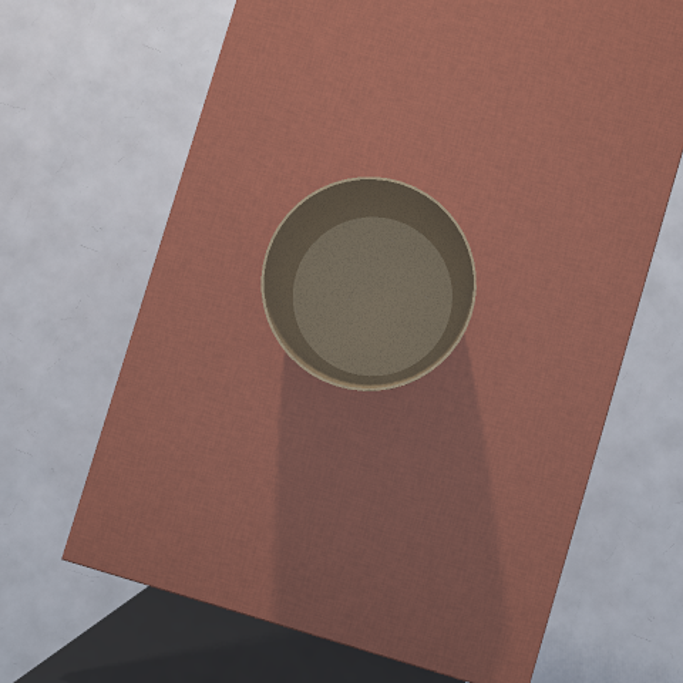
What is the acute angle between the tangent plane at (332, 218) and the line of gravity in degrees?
approx. 14°

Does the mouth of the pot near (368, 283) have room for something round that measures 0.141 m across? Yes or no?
yes

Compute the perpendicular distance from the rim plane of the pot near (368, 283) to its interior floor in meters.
approx. 0.131 m

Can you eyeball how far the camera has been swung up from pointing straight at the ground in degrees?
approx. 5°

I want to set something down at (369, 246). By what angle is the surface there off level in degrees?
approx. 0°

